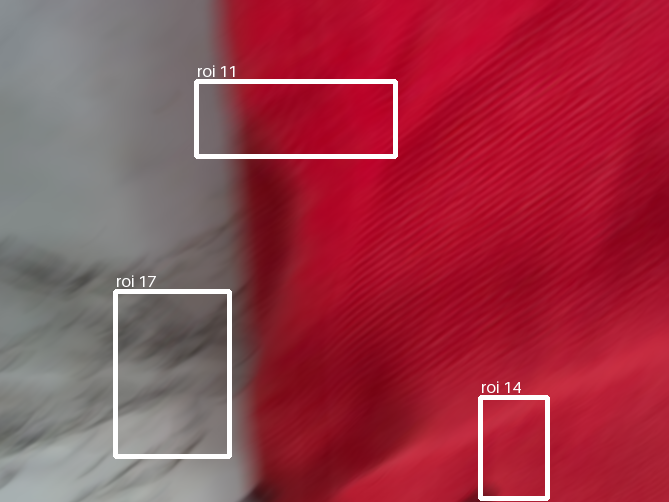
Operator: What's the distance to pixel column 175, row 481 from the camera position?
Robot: 12.6 centimetres.
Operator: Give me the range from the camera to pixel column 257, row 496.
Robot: 9.4 centimetres.
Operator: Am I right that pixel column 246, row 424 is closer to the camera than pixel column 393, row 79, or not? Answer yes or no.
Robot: No.
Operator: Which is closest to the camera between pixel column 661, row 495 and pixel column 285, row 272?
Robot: Pixel column 285, row 272.
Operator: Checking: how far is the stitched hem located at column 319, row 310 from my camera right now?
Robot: 10.4 centimetres.
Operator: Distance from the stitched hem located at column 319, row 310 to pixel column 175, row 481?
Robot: 5.6 centimetres.
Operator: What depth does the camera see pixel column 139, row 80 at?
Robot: 9.2 centimetres.
